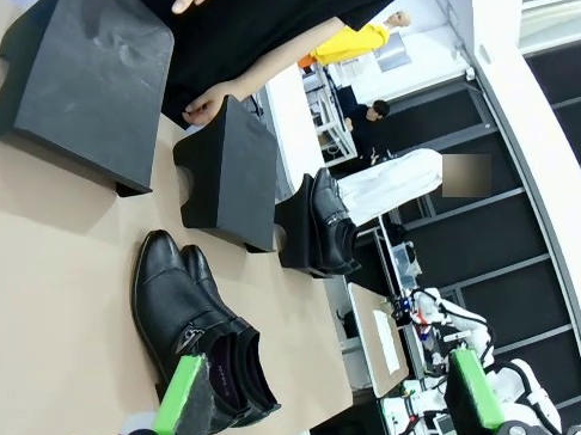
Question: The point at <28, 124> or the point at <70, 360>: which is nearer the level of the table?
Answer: The point at <70, 360>

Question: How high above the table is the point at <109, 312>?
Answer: 0 mm

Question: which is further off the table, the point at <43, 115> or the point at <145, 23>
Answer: The point at <145, 23>

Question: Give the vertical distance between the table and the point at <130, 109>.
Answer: 81 mm

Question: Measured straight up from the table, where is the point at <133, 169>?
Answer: 67 mm

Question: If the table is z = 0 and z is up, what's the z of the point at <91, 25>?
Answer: 96 mm

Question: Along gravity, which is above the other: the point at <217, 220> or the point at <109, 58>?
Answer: The point at <109, 58>

